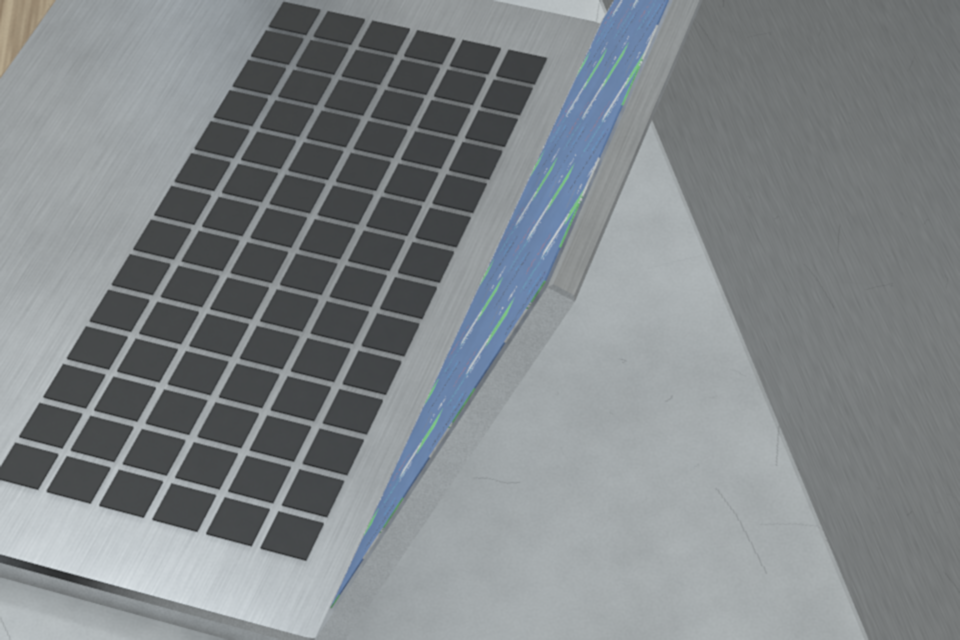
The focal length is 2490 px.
Comparing the laptop at pixel (287,280) and point (757,346), the more distant object is point (757,346).
The photo places point (1,310) at a depth of 34.7 inches.
Taking depth into account, the laptop at pixel (287,280) and point (332,338) are 1.3 inches apart.
